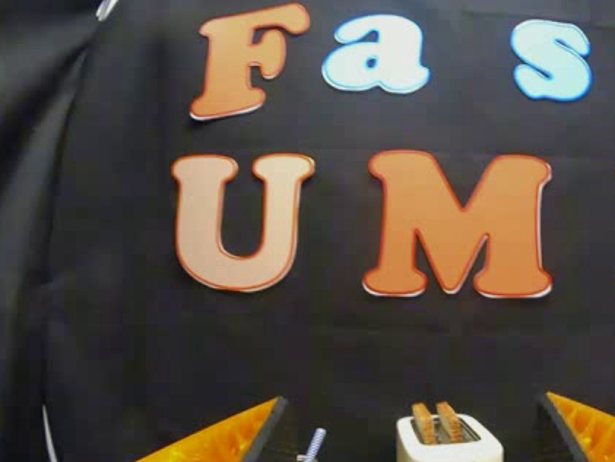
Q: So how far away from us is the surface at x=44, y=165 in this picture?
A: 92.5cm
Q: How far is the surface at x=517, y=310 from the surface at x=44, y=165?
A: 100.7cm
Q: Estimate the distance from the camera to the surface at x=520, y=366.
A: 74.3cm
